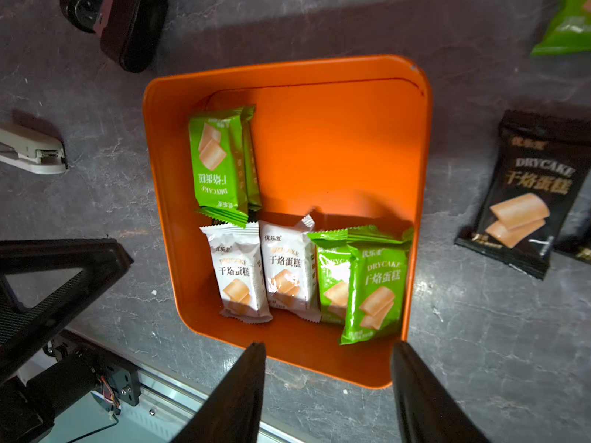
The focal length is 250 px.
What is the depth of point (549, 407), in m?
0.187
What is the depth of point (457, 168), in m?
0.169
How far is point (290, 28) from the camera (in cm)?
18.3
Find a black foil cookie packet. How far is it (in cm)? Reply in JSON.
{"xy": [549, 148], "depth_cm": 13.7}
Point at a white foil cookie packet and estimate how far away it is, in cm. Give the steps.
Pixel: (234, 242)
Edges: (229, 224), (243, 321)
Size in pixels = sqrt((243 - 229)**2 + (321 - 224)**2) = 98 px
Actual size ~ 8.3 cm
Depth = focal length * actual size / size in pixels = 250 * 8.3 / 98 = 21.2 cm
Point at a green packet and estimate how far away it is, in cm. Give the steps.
Pixel: (377, 253)
Edges: (373, 338), (380, 233)
Size in pixels = sqrt((380 - 373)**2 + (338 - 233)**2) = 105 px
Actual size ~ 7.4 cm
Depth = focal length * actual size / size in pixels = 250 * 7.4 / 105 = 17.6 cm
